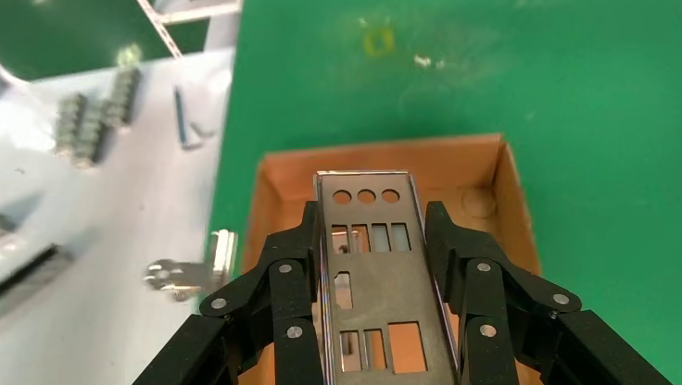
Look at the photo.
Question: Please determine whether the spot at pixel (503, 12) is closer to the camera than the spot at pixel (104, 201). Write 1 for yes and 0 for no.
Answer: 1

Question: Camera-to-spot at pixel (397, 53) range? Measure in m.
Answer: About 0.426 m from the camera.

Question: Tell me the distance between the camera and the spot at pixel (500, 327). Measure in m.
Answer: I'd say 0.093 m.

Question: Does the spot at pixel (13, 228) appear closer to the camera than the spot at pixel (648, 7) in this picture? Write 1 for yes and 0 for no.
Answer: 0

Question: From the camera, how far is the spot at pixel (395, 120)? Measure in m.
Answer: It's 0.379 m away.

Question: Tell me the distance between the spot at pixel (648, 7) and the spot at pixel (503, 12). Measure in m.
Answer: 0.137 m or so.

Question: How far would I have to move to get from the spot at pixel (500, 327) to the spot at pixel (397, 53) in a straight line? Measure in m.
Answer: It comes to 0.378 m.

